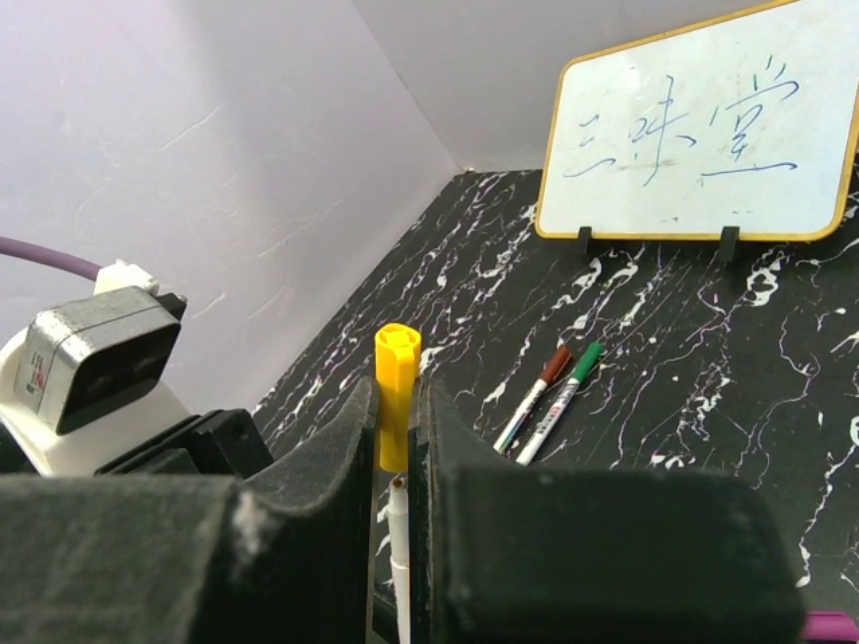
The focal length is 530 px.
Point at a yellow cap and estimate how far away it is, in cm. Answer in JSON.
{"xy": [397, 342], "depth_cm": 13.9}
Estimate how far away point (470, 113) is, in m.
0.824
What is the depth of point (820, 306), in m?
0.401
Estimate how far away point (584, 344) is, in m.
0.508
